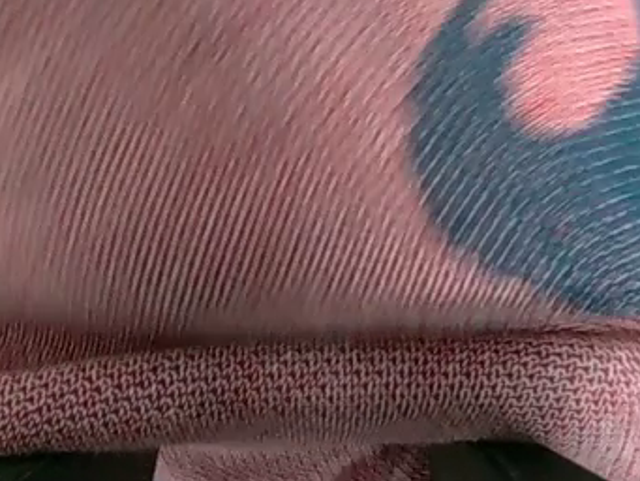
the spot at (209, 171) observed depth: 109 mm
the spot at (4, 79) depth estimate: 112 mm
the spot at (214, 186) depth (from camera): 109 mm
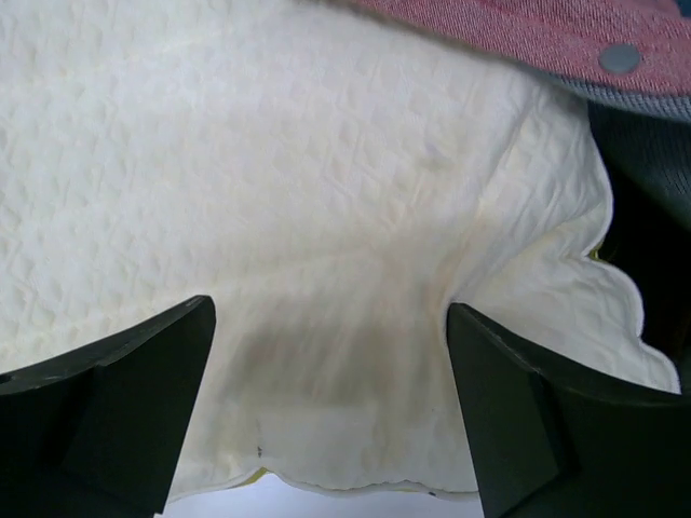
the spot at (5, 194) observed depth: 260 mm
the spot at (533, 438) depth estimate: 81 mm
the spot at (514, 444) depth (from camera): 90 mm
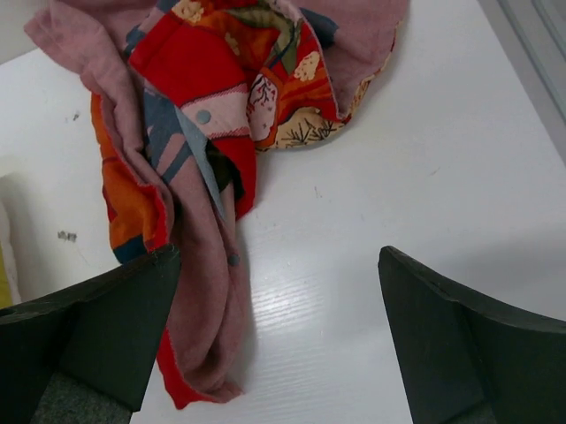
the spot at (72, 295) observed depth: 89 mm
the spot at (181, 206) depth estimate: 359 mm
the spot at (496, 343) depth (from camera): 64 mm
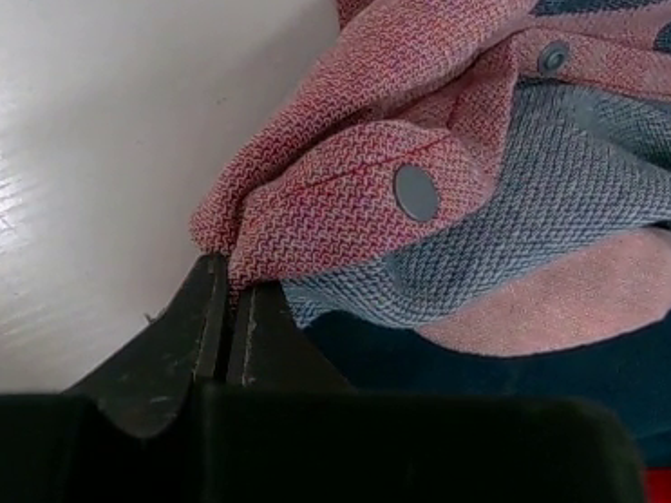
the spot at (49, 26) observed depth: 202 mm
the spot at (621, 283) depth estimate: 235 mm
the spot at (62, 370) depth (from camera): 225 mm
